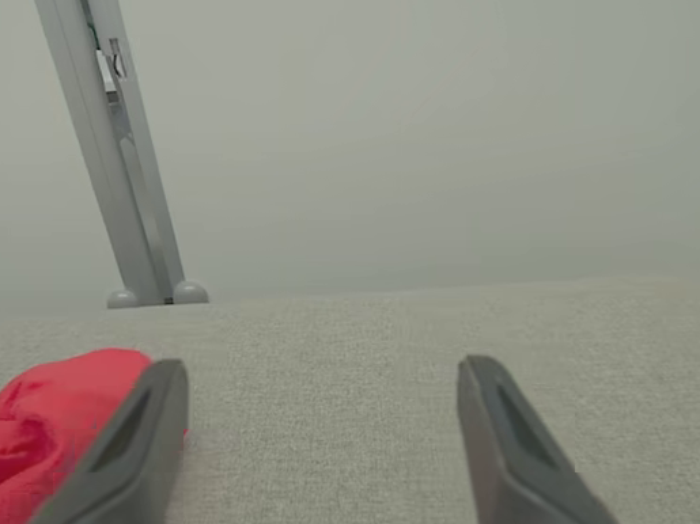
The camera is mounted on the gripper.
> What's the camera's distance to the spot at column 330, row 452?
28.9 centimeters
> please estimate depth for the spot at column 345, row 268
73.5 centimeters
> Note to self: check how much farther the spot at column 277, row 302 is from the camera than the spot at column 373, row 497.
17.8 centimeters
> Work out how far the spot at column 150, row 264 is from the camera's viewpoint.
74.4 centimeters
> Between the spot at column 442, row 158 and the spot at column 218, row 492, what's closest to the camera?
The spot at column 218, row 492
